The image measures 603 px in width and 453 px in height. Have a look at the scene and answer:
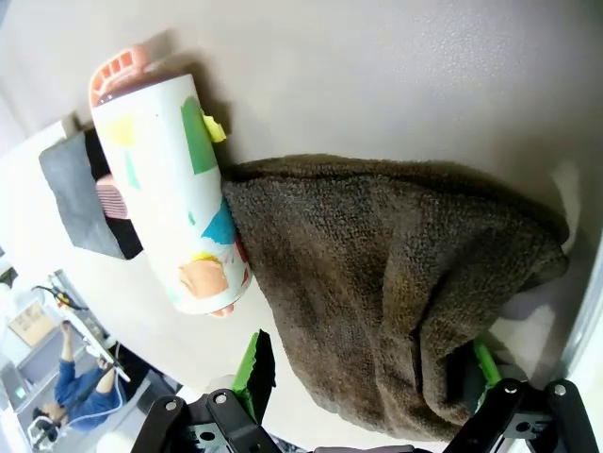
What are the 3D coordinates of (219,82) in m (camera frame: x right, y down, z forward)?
(-0.031, -0.061, 0.125)

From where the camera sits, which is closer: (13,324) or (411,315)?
(411,315)

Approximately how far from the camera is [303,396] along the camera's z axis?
26.5cm

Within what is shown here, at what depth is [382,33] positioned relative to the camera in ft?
0.277

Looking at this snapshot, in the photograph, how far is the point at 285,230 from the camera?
0.137m

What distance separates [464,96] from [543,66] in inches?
1.00

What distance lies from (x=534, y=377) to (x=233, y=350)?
23.1 centimetres

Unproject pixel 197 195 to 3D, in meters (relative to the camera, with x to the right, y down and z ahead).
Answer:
(-0.039, -0.016, 0.130)

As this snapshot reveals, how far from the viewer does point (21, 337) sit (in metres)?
2.040

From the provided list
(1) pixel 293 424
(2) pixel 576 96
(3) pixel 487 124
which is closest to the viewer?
(2) pixel 576 96

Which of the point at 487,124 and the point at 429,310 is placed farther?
the point at 429,310

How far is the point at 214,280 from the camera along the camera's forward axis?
0.488 ft

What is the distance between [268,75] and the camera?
0.112 metres

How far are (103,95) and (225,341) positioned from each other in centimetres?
21.9

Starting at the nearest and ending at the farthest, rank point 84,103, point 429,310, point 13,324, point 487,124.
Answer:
point 487,124
point 429,310
point 84,103
point 13,324

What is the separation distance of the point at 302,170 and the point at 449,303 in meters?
0.069

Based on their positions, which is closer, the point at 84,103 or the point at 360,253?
the point at 360,253

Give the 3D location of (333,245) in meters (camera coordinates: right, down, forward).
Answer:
(0.013, 0.003, 0.126)

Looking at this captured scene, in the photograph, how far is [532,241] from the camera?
8.1 cm

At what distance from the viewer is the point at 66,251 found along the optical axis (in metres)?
0.231

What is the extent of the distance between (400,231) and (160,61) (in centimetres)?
12.5

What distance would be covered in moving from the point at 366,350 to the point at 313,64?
118 millimetres

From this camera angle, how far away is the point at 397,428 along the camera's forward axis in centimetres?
15.8
